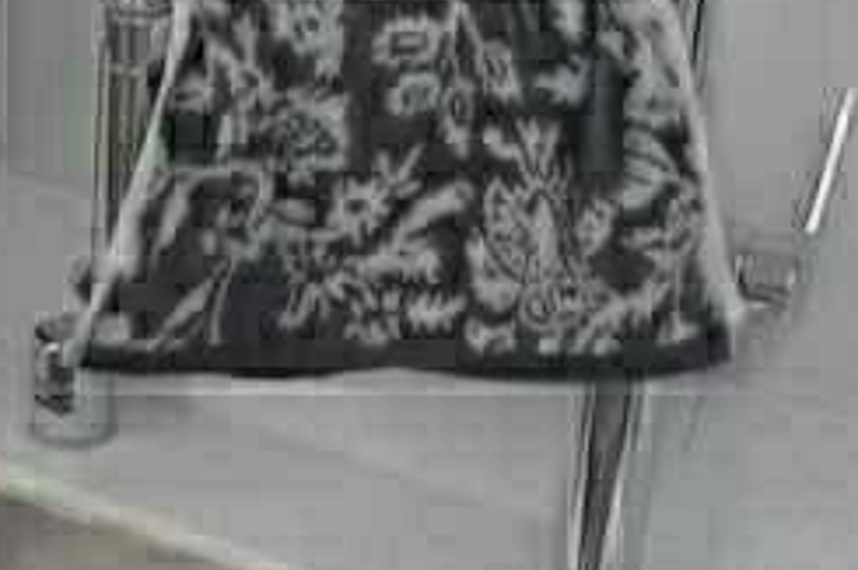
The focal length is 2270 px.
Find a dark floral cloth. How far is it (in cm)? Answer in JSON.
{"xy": [446, 183], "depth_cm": 82.6}
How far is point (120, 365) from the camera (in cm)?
81.3
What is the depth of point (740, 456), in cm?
93.8
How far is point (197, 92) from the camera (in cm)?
78.1
